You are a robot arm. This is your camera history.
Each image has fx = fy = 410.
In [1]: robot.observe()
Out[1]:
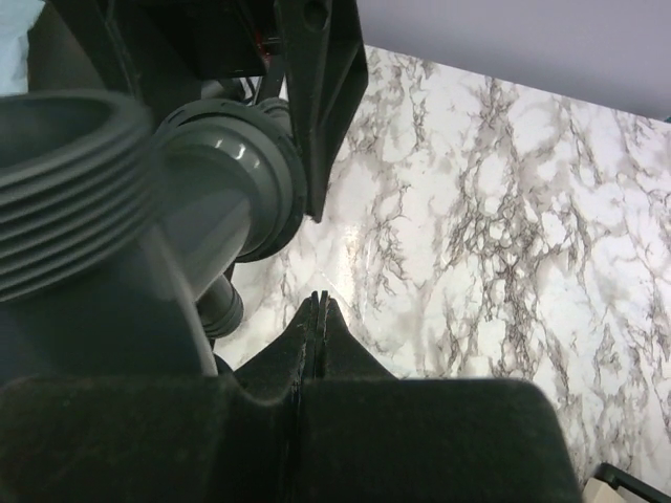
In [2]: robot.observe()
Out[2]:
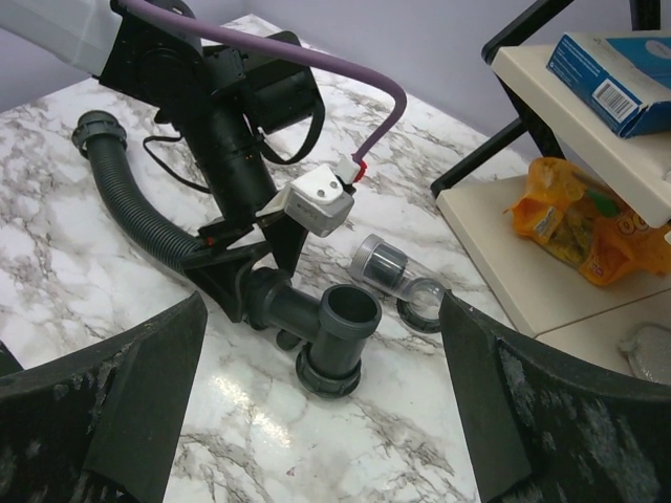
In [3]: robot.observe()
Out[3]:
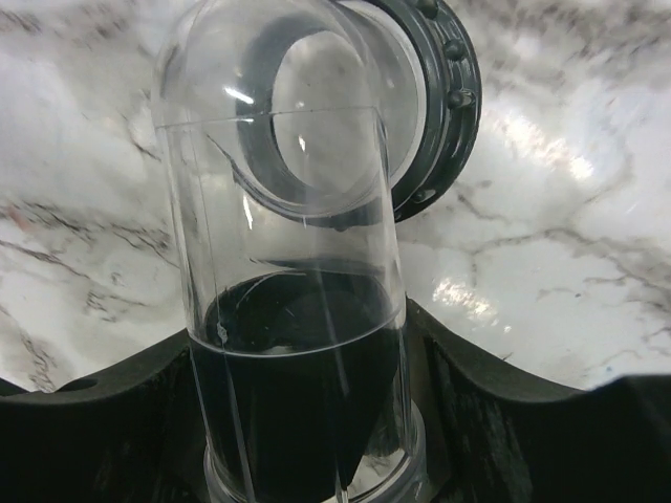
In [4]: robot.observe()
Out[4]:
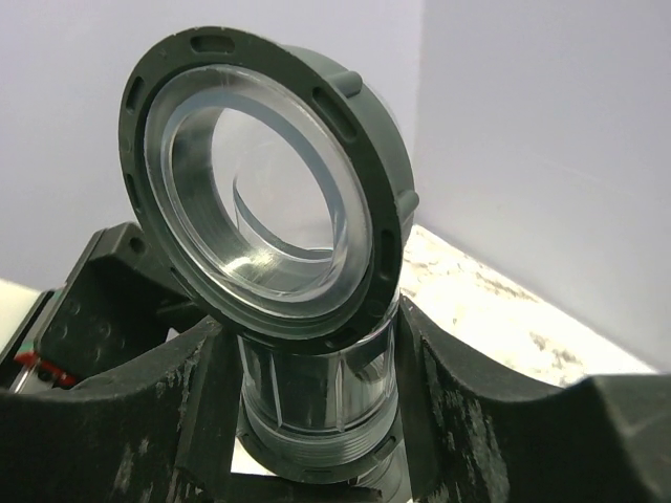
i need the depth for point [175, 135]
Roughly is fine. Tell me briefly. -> Roughly 9cm from the viewpoint.
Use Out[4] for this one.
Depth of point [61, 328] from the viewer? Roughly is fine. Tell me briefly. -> Around 14cm.
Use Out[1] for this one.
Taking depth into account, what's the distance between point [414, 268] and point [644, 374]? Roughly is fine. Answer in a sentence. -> I'd say 36cm.
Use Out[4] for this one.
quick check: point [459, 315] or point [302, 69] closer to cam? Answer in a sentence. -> That would be point [302, 69].
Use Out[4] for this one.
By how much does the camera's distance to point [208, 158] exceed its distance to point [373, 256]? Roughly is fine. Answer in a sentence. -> My estimate is 2cm.
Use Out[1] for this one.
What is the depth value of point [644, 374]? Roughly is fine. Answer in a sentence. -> It's about 58cm away.
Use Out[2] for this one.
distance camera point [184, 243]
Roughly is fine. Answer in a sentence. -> It's 47cm away.
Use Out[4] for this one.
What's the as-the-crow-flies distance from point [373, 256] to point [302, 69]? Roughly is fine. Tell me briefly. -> Looks like 4cm.
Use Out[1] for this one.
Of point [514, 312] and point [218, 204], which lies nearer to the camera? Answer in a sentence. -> Point [218, 204] is in front.
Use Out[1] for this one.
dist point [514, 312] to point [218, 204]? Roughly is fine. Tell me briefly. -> approx 54cm
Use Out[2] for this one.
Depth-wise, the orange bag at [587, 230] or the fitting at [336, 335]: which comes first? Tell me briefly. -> Should be the fitting.
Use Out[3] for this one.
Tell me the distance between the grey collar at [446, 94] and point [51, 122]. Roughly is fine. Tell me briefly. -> Looks like 16cm.
